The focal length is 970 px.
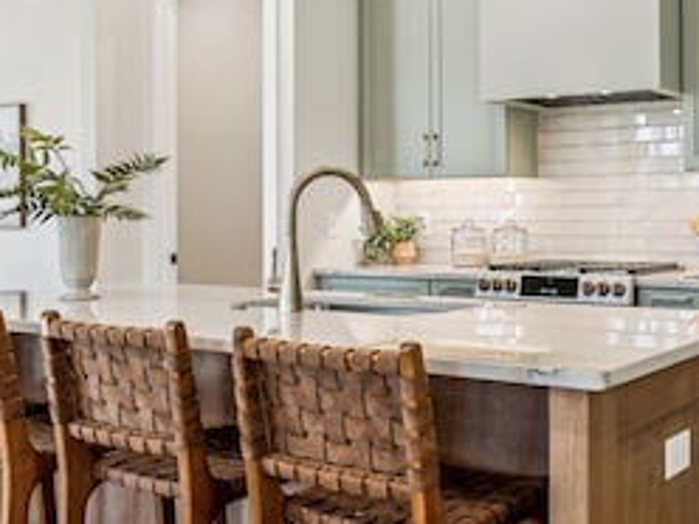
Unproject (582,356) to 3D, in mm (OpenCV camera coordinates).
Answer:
(425, 174, 1743)

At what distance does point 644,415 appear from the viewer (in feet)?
6.00

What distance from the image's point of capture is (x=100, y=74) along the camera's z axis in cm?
549

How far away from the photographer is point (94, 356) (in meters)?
2.20

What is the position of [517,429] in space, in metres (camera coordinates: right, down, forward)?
(0.36, 0.36, 2.06)

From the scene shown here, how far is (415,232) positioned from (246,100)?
1.87 meters

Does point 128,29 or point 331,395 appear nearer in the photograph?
point 331,395

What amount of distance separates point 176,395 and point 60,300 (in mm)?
1358

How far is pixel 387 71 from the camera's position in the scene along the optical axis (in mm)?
5142

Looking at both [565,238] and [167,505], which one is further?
[565,238]

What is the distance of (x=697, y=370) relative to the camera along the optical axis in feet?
6.68

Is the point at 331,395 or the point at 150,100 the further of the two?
the point at 150,100

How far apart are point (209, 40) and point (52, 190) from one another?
131 inches

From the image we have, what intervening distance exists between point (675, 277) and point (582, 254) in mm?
952

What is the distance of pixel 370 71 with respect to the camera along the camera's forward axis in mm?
5205

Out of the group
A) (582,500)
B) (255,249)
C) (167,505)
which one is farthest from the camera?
(255,249)

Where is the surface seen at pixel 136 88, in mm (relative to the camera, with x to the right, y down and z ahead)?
(-1112, -948, 5633)

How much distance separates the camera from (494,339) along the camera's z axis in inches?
79.1

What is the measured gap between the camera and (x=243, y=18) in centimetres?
643

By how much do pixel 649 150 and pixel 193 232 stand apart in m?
3.04

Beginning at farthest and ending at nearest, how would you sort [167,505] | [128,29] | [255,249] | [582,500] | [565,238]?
[255,249] → [128,29] → [565,238] → [167,505] → [582,500]

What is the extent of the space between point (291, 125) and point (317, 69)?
329 mm

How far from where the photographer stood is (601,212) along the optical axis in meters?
4.58
